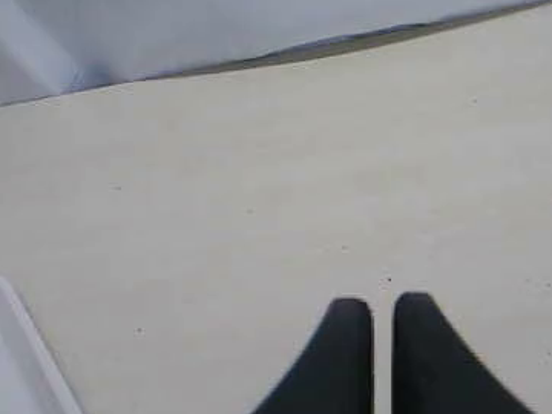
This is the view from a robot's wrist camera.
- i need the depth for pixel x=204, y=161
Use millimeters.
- Around 556 mm.
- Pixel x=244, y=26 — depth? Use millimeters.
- 663 mm from the camera.
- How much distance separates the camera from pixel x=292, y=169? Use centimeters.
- Its depth is about 51.7 cm.
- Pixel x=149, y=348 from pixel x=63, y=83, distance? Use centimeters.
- 38.6 cm
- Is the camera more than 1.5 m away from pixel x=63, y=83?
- no
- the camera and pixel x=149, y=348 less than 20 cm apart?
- no
